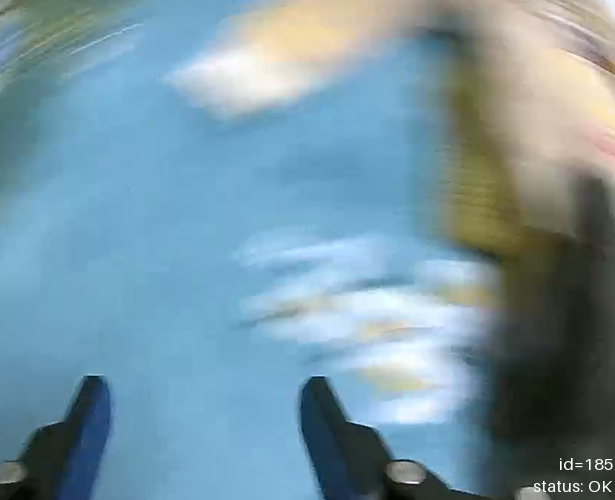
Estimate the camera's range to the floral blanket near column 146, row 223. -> Its depth is about 10.9 in.
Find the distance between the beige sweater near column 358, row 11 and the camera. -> Close to 15.1 in.
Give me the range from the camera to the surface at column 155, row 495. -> About 8.9 in from the camera.
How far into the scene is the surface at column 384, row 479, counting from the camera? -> 3.0 in.
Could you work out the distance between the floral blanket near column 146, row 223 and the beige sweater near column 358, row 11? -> My estimate is 11.2 in.
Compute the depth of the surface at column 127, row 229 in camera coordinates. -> Estimated at 10.7 in.
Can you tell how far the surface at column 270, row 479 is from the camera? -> Roughly 9.8 in from the viewpoint.
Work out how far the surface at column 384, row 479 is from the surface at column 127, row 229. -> I'd say 9.6 in.
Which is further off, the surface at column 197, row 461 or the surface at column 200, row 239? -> The surface at column 200, row 239, by depth.
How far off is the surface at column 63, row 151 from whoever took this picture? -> Approximately 10.8 in.
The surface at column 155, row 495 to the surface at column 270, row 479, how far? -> Just about 2.8 in.
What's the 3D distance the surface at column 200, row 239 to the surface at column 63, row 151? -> 4.7 in
